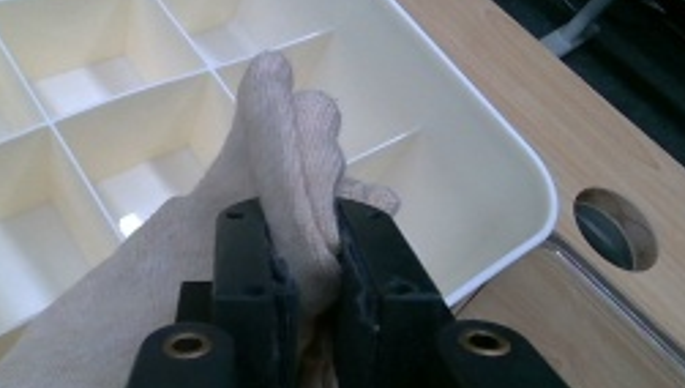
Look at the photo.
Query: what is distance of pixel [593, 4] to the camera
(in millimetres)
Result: That's 1630 millimetres.
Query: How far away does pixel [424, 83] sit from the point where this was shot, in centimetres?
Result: It's 23.3 centimetres away.
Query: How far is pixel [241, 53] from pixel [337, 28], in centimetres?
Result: Best guess: 6.0 centimetres.
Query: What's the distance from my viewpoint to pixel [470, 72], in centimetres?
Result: Approximately 36.0 centimetres.
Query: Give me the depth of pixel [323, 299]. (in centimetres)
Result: About 9.1 centimetres.
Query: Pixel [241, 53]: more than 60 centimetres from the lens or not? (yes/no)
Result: No.
